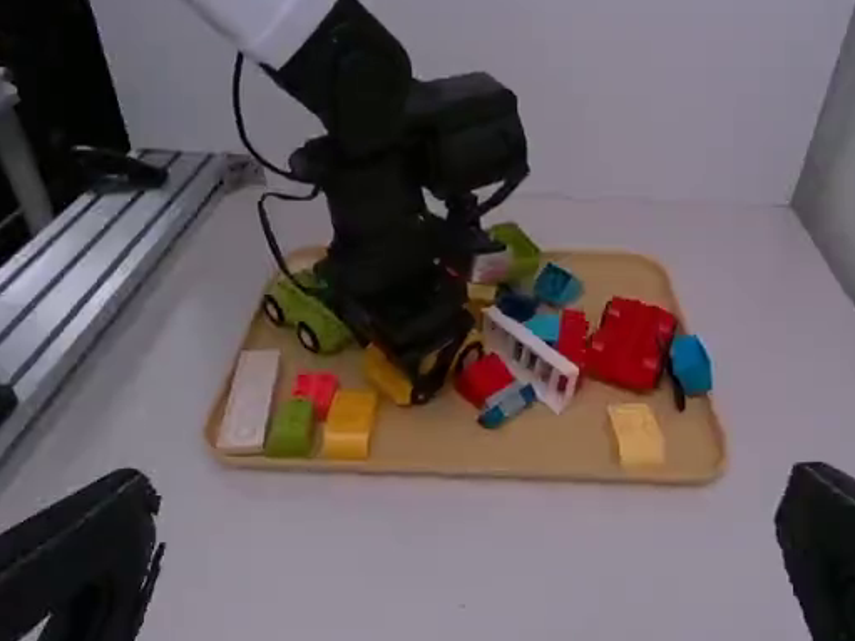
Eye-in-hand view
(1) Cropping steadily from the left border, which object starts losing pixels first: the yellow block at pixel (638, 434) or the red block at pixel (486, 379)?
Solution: the red block
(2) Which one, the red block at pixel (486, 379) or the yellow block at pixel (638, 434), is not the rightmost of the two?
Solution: the red block
